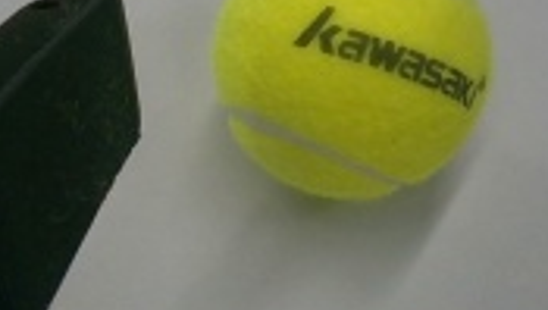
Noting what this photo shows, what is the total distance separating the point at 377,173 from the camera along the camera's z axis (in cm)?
14.8

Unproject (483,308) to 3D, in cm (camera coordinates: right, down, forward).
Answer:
(5.5, 4.0, 17.7)

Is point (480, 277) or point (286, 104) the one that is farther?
point (480, 277)

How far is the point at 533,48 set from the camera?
21.3cm

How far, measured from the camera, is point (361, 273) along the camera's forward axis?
17.8cm

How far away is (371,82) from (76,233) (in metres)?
0.07

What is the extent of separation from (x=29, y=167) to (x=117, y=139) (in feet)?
0.07

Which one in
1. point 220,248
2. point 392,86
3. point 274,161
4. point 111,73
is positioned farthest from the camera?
point 220,248

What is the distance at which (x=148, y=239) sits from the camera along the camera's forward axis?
6.96 inches

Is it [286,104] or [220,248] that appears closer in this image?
[286,104]

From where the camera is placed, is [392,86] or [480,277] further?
[480,277]

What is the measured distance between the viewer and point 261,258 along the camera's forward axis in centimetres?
17.7

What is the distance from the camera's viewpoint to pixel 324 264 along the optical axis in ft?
0.58

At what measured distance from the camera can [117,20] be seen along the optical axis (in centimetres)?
9.5

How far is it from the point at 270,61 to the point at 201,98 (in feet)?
0.19

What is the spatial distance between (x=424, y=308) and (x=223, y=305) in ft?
0.17

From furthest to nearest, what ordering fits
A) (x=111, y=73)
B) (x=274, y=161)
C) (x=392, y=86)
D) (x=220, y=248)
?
(x=220, y=248) → (x=274, y=161) → (x=392, y=86) → (x=111, y=73)

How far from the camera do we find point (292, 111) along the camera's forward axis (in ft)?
0.46

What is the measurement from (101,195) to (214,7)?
12.3 cm

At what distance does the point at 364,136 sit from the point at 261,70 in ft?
0.08

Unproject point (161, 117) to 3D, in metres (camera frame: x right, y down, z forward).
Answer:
(-0.030, -0.011, 0.190)

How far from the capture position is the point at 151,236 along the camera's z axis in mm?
177

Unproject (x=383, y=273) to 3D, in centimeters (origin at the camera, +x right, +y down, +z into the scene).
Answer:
(2.9, 3.1, 17.8)
